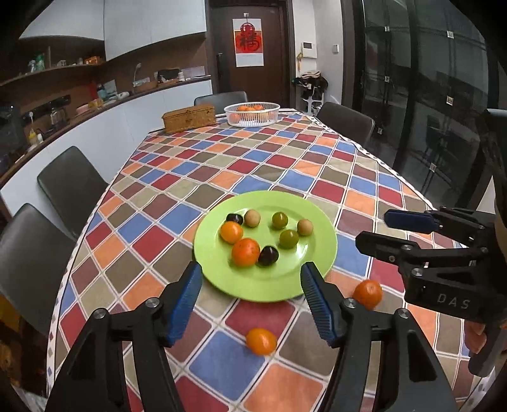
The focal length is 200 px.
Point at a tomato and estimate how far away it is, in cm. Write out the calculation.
Location: (245, 254)
Edge pixels: (231, 252), (259, 252)
Apparent size = 259 − 231 = 28 px
Actual size ≈ 3.8 cm
Distance from the camera = focal length × actual size ÷ apparent size = 200 × 3.8 ÷ 28 = 27.1 cm
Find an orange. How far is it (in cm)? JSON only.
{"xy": [261, 341], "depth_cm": 17.3}
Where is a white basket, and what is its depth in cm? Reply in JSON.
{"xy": [268, 116], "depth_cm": 78.2}
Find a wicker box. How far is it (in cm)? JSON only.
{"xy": [196, 116], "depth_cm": 80.8}
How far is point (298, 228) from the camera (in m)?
0.300
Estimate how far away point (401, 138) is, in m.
1.081
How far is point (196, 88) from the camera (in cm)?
152.6
